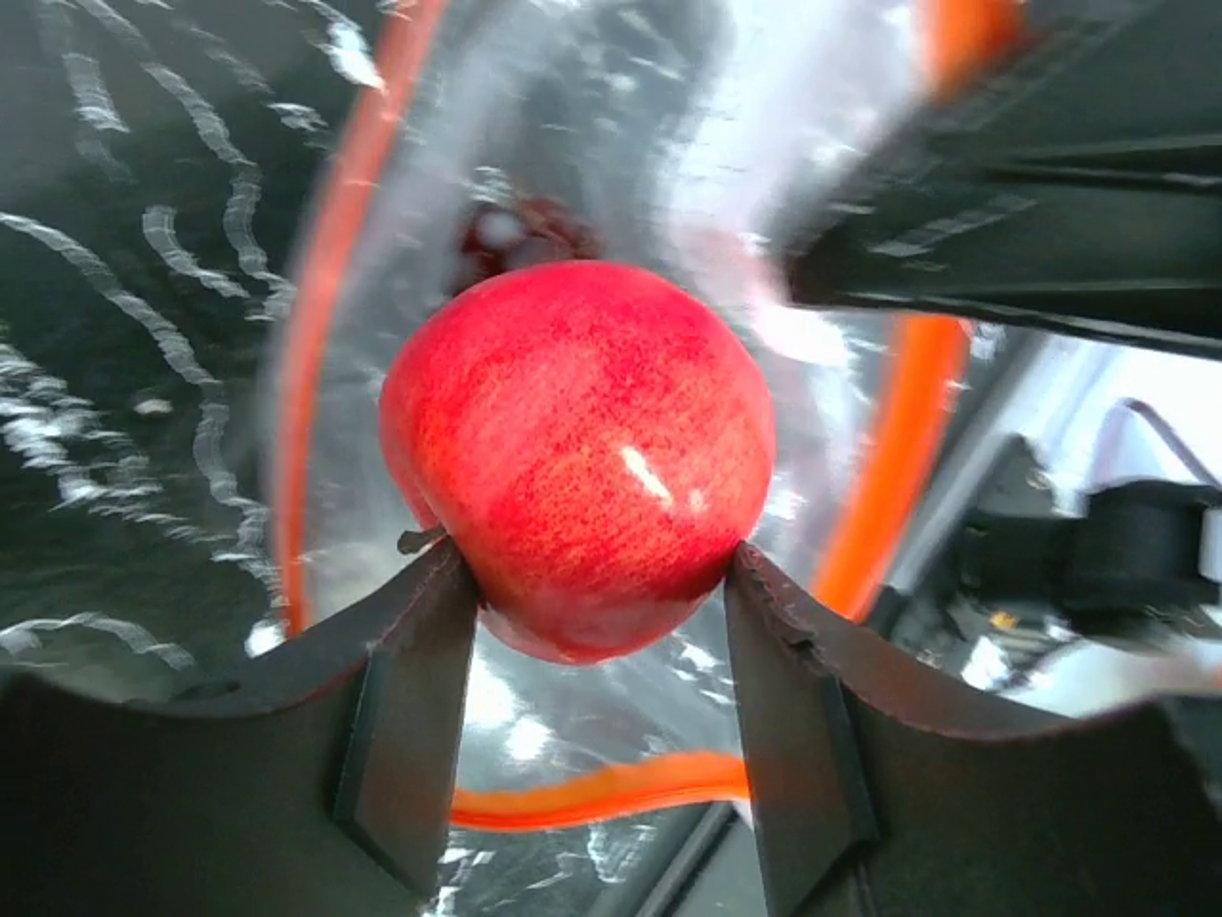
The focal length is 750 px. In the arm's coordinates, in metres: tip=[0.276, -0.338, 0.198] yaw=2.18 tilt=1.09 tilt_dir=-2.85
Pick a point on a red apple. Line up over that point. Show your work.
Red apple: at (579, 421)
Where the gripper would land: (604, 561)
Gap right in the picture: about -0.020 m
Gap up in the picture: about 0.022 m
Picture right, in the arm's axes = (cos(yaw), sin(yaw)) = (cos(2.18), sin(2.18)) = (-0.572, 0.820)
Picture up, in the arm's axes = (-sin(yaw), cos(yaw)) = (-0.820, -0.572)
Move = gap right * picture right + gap up * picture up = -0.020 * (-0.572, 0.820) + 0.022 * (-0.820, -0.572) = (-0.007, -0.029) m
Goal = tip + move = (0.276, -0.338) + (-0.007, -0.029) = (0.269, -0.367) m
Distance to move = sqrt((-0.007)^2 + (-0.029)^2) = 0.030 m
Already lined up (within 0.02 m)? 0.030 >= 0.02, so no
